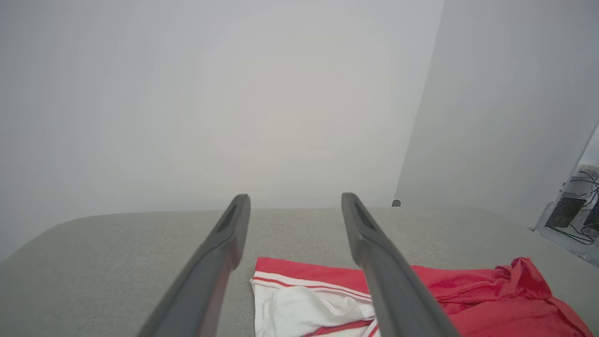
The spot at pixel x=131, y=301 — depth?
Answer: Estimated at 0.271 metres.
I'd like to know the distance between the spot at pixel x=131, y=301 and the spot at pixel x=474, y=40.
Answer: ~1.053 metres
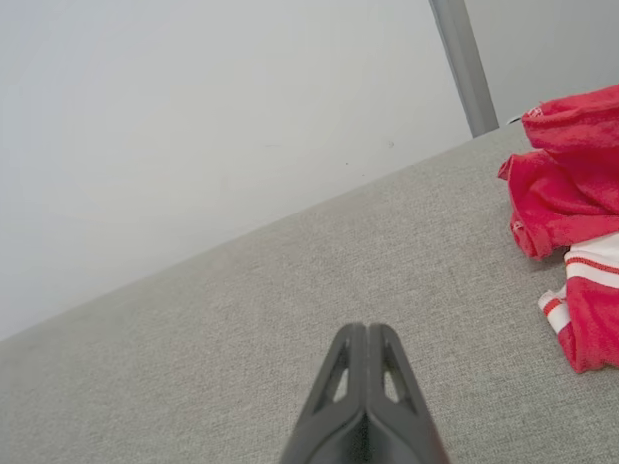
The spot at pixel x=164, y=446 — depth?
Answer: Estimated at 0.271 metres.
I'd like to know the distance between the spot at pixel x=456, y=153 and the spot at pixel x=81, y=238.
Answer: ~0.585 metres
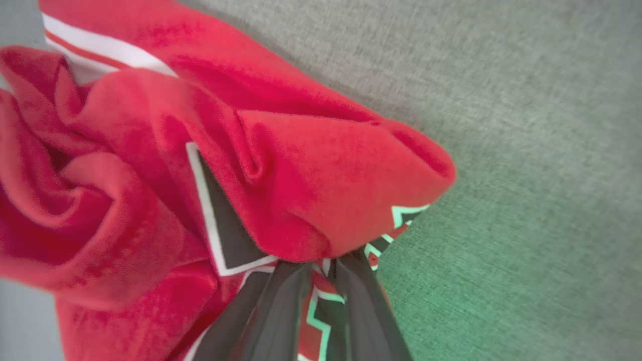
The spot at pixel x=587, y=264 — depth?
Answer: Estimated at 0.081 metres.
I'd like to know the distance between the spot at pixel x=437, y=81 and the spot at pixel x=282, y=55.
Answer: ~0.060 metres
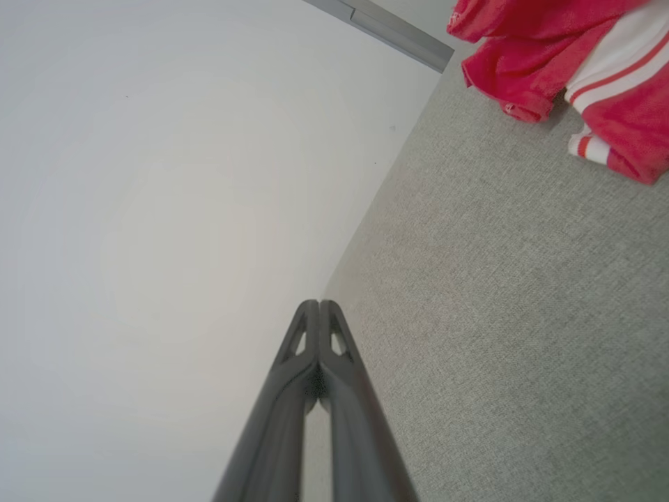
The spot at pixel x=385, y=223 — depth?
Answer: Estimated at 0.344 metres.
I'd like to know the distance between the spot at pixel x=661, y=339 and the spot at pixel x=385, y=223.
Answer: ~0.238 metres
